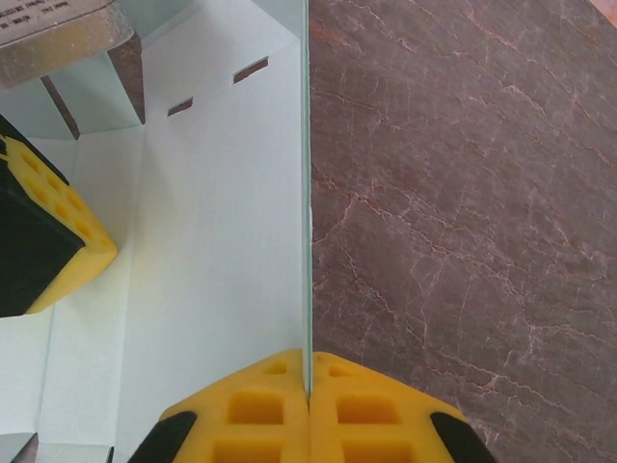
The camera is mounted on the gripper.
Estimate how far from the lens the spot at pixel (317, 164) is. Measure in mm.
around 232mm
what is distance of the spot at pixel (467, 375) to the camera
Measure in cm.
around 22.5cm
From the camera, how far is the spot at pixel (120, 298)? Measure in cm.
around 16.8cm
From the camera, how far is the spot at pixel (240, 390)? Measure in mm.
around 71mm
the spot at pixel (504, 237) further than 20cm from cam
yes
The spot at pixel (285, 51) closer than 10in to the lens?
yes
